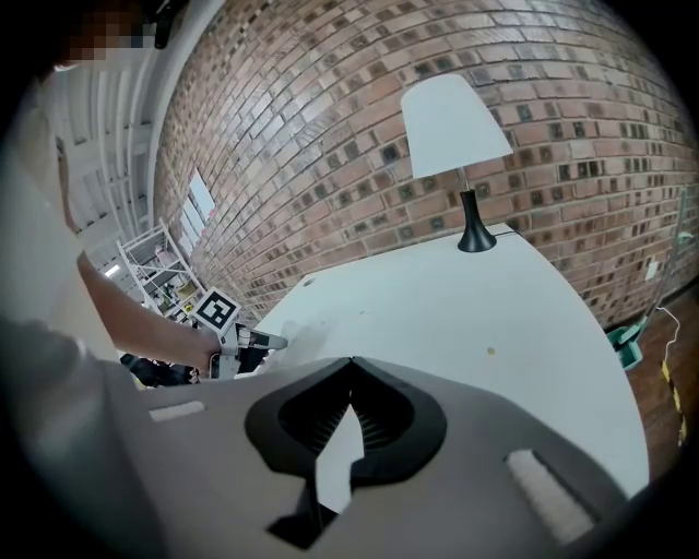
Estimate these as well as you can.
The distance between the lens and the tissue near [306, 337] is 0.354 m.
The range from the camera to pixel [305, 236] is 0.664 m.
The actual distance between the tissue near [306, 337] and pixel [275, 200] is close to 0.569 m.
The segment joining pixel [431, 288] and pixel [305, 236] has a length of 0.538 m.
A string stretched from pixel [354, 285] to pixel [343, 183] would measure 0.328 m.
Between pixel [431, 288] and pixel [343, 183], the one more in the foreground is pixel [431, 288].
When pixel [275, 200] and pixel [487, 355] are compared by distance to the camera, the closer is pixel [487, 355].
